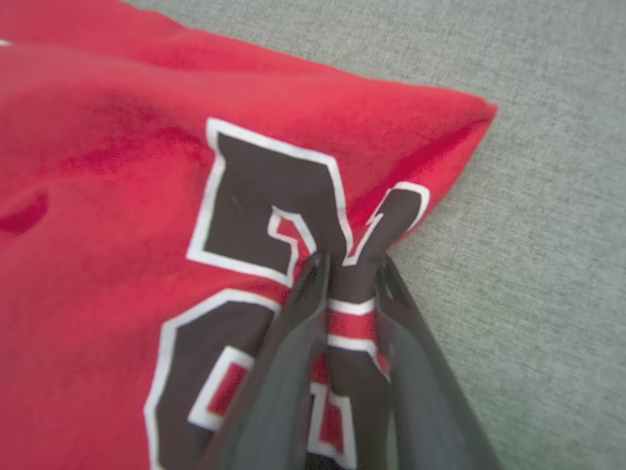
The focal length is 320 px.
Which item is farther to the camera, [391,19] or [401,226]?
[391,19]

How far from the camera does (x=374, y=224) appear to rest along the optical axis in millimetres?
90

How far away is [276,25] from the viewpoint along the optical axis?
5.12 inches

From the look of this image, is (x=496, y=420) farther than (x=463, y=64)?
No

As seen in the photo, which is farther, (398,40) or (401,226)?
(398,40)

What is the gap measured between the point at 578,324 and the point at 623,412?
0.085 ft

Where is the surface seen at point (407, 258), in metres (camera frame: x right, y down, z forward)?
(0.030, 0.007, 0.099)

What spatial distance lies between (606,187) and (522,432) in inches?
3.12

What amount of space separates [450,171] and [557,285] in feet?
0.15

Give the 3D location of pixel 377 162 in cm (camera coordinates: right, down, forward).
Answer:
(1.8, -2.0, 8.9)

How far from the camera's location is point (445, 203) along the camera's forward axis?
101mm

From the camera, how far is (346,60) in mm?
120

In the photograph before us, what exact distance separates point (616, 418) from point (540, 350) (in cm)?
2.7

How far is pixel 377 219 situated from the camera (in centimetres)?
9.0

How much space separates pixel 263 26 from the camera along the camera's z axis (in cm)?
13.1

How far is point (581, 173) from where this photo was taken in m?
0.10

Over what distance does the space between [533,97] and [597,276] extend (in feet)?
0.21

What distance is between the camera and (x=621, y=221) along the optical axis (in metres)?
0.09

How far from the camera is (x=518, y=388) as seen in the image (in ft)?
0.28

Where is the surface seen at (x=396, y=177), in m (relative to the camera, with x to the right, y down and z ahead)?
(0.024, -0.017, 0.093)
